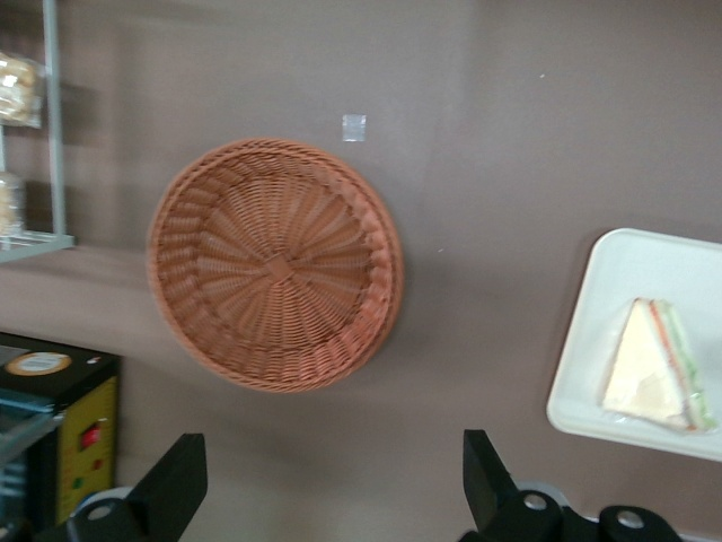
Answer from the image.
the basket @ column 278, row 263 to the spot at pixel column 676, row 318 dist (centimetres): 48.7
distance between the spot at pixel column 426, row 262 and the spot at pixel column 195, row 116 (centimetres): 32.8
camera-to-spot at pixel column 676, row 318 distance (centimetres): 52.5
